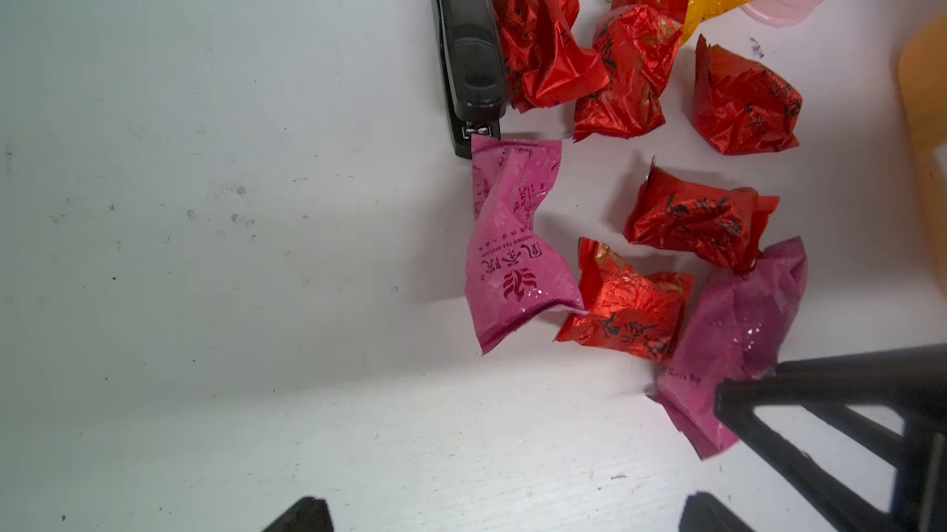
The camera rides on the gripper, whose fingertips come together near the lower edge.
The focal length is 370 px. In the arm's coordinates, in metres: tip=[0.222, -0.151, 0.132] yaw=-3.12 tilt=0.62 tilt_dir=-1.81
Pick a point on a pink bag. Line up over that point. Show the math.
Pink bag: pixel (742, 318)
Spot straight below the gripper: (471, 422)
Gap right in the picture ≈ 0.139 m
Gap up in the picture ≈ 0.054 m
Picture right, in the arm's axes = (cos(yaw), sin(yaw)) = (cos(-3.12), sin(-3.12)) = (-1.000, -0.022)
Picture up, in the arm's axes = (-sin(yaw), cos(yaw)) = (0.022, -1.000)
Move = gap right × picture right + gap up × picture up = 0.139 × (-1.000, -0.022) + 0.054 × (0.022, -1.000) = (-0.138, -0.057) m
Goal = tip + move = (0.222, -0.151) + (-0.138, -0.057) = (0.084, -0.208) m
Distance to move = √((-0.138)² + (-0.057)²) = 0.149 m
Already lined up (within 0.02 m)? 0.149 ≥ 0.02, so no
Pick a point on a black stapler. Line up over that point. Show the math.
Black stapler: pixel (468, 36)
Spot straight below the gripper: (471, 422)
Gap right in the picture ≈ -0.007 m
Gap up in the picture ≈ 0.191 m
Picture right, in the arm's axes = (cos(yaw), sin(yaw)) = (cos(-3.12), sin(-3.12)) = (-1.000, -0.022)
Picture up, in the arm's axes = (-sin(yaw), cos(yaw)) = (0.022, -1.000)
Move = gap right × picture right + gap up × picture up = -0.007 × (-1.000, -0.022) + 0.191 × (0.022, -1.000) = (0.011, -0.191) m
Goal = tip + move = (0.222, -0.151) + (0.011, -0.191) = (0.233, -0.342) m
Distance to move = √(0.011² + (-0.191)²) = 0.191 m
Already lined up (within 0.02 m)? 0.191 ≥ 0.02, so no
